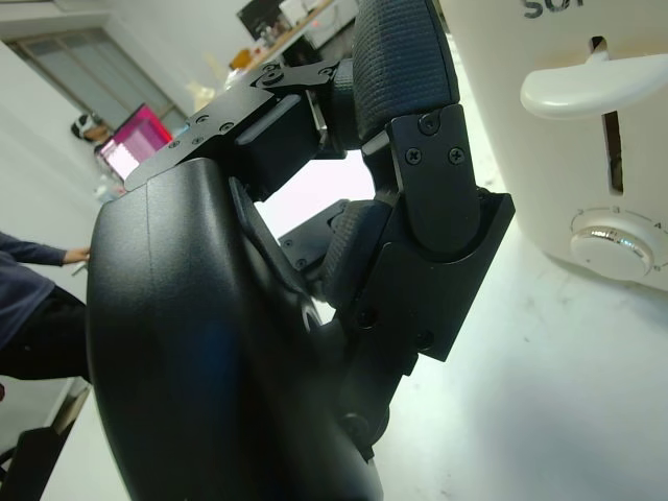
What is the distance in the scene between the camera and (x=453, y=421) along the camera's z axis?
0.588ft

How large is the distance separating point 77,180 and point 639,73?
3.318 metres

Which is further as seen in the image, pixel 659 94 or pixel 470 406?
pixel 470 406

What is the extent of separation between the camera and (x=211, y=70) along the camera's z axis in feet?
11.937

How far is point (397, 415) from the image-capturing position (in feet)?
0.661

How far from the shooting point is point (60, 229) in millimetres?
2317

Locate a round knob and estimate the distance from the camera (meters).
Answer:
[617, 235], 0.128 meters

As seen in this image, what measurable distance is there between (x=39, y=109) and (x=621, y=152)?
11.965ft

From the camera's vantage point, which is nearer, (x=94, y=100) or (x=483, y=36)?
(x=483, y=36)

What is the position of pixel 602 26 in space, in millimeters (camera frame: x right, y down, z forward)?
(78, -61, 84)

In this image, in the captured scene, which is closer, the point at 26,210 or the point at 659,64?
the point at 659,64

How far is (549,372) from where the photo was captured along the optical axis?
0.542ft

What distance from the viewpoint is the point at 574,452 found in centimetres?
14.0

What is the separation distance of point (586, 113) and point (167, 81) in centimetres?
469.9

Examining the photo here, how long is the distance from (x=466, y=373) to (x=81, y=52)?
457.5 centimetres

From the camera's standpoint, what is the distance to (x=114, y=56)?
3.570 meters

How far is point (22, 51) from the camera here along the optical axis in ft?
8.984

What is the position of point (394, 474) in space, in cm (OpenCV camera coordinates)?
(4.0, 13.6, 18.1)
